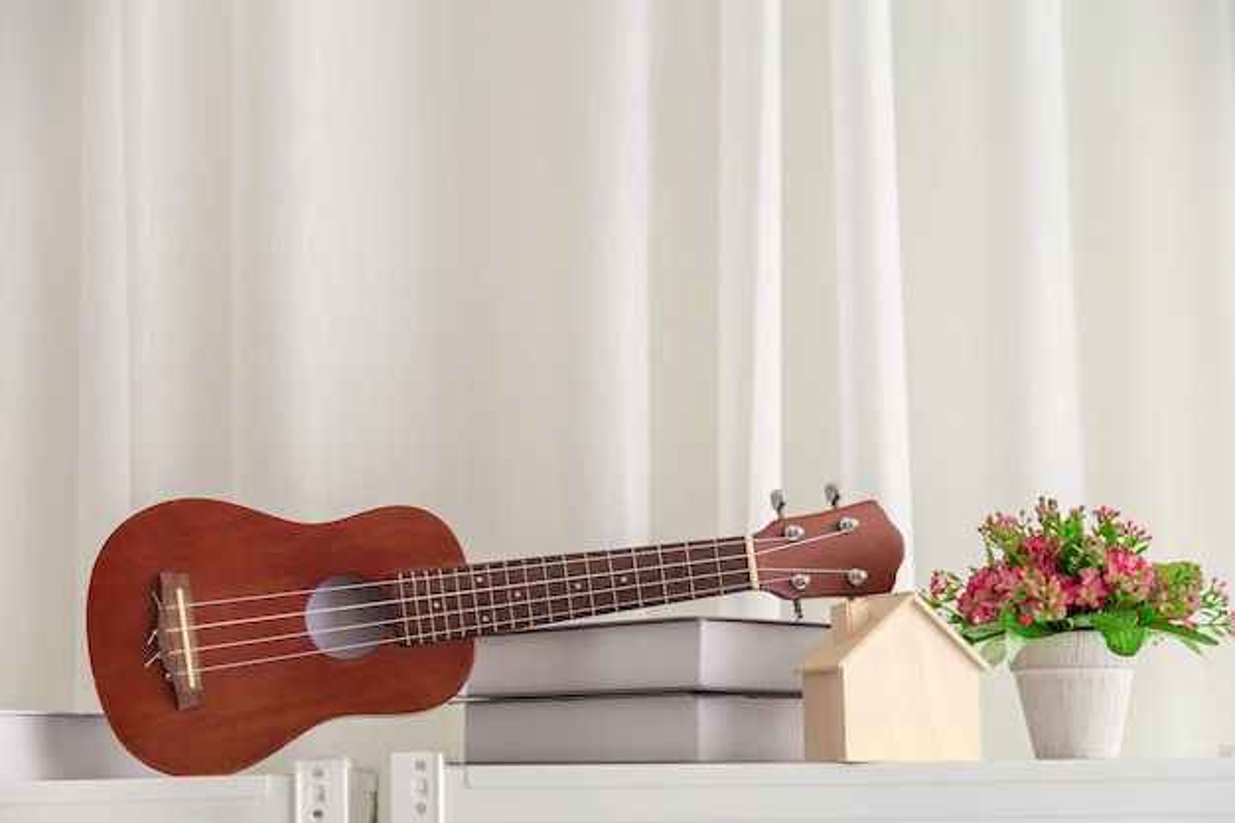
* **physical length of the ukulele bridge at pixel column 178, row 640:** 0.09 m.
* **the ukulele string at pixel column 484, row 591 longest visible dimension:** 0.43 m.
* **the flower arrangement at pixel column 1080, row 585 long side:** 0.19 m.
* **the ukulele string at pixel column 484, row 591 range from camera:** 1.51 m.
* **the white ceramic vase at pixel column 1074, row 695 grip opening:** 0.08 m.
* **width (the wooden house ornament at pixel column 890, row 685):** 0.11 m.
